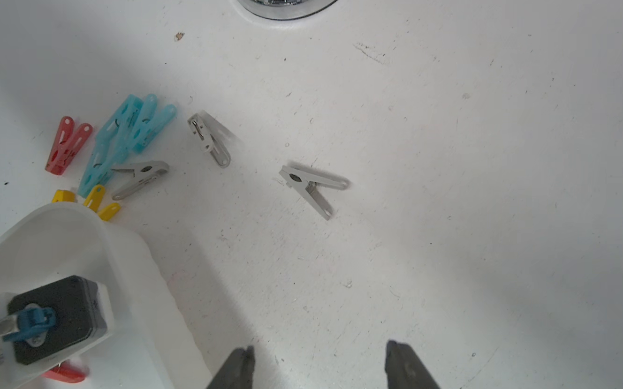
Query: Find out if the point at (117, 61) is farther than 70 centimetres from the camera
True or false?
Result: False.
Query: which one is more distant the point at (446, 209) or the point at (216, 79)
Result: The point at (216, 79).
Query: For this photo, is the point at (588, 241) or the point at (0, 323) closer to the camera?
Result: The point at (0, 323).
Query: Are the camera and the point at (271, 336) separated by more than 40 centimetres? True or false?
Result: False.
